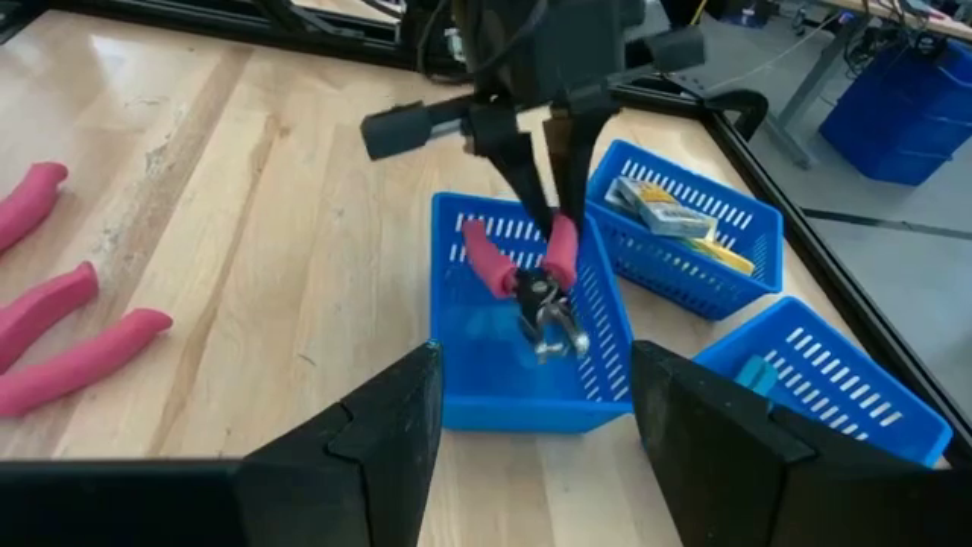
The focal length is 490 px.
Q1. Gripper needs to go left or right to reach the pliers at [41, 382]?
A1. left

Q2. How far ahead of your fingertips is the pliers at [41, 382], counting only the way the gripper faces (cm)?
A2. 10 cm

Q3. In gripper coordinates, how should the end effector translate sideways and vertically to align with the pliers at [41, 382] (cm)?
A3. left by 23 cm, down by 7 cm

